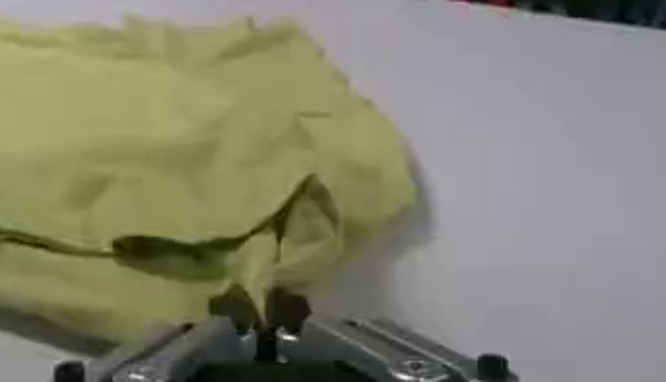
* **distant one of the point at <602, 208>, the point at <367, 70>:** the point at <367, 70>
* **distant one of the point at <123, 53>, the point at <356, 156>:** the point at <123, 53>
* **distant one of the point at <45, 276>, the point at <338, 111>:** the point at <338, 111>
